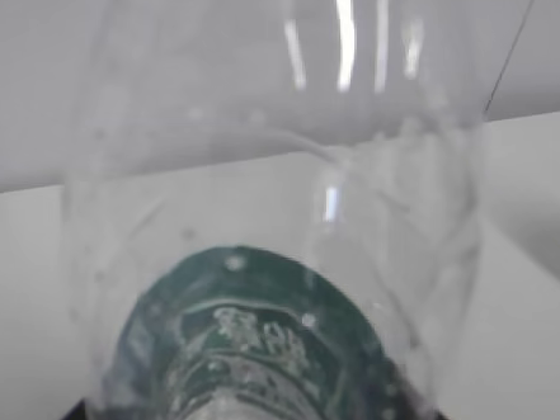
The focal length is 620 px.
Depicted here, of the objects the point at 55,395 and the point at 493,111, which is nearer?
the point at 55,395

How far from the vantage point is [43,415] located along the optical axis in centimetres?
21.9

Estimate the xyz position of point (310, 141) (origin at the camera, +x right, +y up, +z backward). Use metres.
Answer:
(0.020, 0.046, -0.420)

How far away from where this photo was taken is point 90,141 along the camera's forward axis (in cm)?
34.5

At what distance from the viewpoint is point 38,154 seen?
1.064 ft

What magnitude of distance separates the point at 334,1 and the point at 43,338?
270mm

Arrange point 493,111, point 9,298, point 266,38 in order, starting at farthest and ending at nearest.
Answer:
point 493,111 > point 266,38 > point 9,298

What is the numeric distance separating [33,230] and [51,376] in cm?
9.1

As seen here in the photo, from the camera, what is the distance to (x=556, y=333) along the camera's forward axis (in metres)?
0.311

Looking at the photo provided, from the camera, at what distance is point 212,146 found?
0.382m

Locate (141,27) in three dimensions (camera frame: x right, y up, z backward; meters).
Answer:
(-0.075, 0.099, -0.339)

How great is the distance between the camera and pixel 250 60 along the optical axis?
38.6 cm

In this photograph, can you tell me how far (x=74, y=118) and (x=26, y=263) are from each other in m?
0.094

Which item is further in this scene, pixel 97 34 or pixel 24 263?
pixel 97 34

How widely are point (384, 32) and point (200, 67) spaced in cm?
13.8

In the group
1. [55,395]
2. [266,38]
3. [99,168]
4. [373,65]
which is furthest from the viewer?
[373,65]

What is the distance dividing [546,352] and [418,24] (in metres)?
0.242

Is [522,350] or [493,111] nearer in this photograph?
[522,350]

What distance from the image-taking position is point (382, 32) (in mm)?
431

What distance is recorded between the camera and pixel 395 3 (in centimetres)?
42.3

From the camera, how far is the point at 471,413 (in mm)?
260

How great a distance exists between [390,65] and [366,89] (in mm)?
26

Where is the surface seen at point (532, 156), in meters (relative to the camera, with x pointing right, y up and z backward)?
(0.182, 0.038, -0.465)
